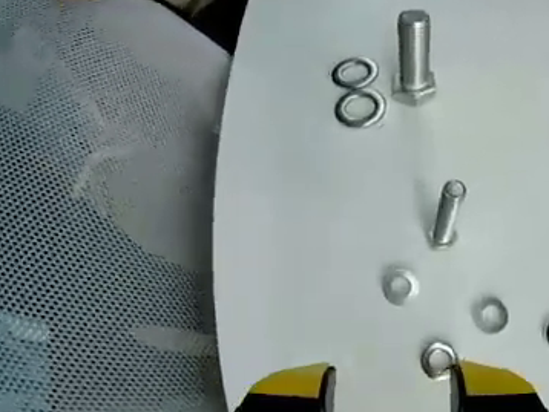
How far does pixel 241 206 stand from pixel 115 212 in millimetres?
93

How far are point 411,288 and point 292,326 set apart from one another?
0.069 metres

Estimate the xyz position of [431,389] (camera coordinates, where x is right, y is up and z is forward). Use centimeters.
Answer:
(7.3, -9.4, 13.0)

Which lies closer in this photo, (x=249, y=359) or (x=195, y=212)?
(x=249, y=359)

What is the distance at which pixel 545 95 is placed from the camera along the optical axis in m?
0.166

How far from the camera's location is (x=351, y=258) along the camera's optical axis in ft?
0.574

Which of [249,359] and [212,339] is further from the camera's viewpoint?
[212,339]

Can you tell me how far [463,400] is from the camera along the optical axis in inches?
2.39

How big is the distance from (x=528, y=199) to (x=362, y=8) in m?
0.245

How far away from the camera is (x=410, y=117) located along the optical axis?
199 mm

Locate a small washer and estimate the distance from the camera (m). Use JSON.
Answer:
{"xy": [439, 357], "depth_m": 0.135}

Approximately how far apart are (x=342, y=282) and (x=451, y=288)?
59mm

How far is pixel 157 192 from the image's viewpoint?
243 millimetres

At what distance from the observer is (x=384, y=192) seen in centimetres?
18.4

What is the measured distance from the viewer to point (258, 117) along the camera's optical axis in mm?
250

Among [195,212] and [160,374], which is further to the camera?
[195,212]

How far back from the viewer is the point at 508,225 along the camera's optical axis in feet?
0.478

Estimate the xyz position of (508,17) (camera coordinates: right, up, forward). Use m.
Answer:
(0.203, 0.190, 0.211)
